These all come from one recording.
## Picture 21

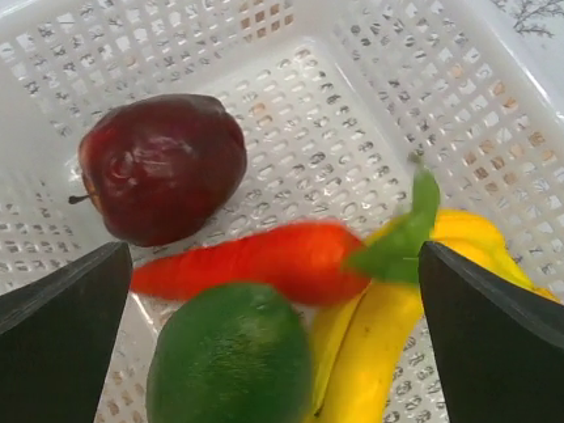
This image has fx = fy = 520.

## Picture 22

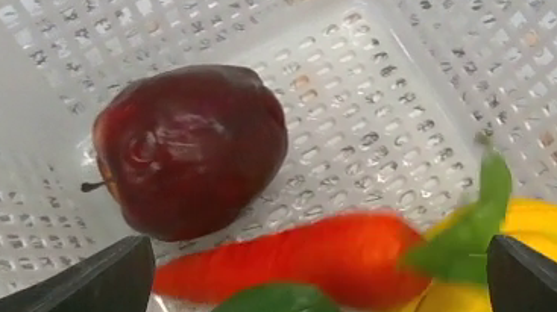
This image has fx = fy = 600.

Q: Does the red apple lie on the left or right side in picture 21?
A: Left.
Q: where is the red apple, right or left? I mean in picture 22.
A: Left.
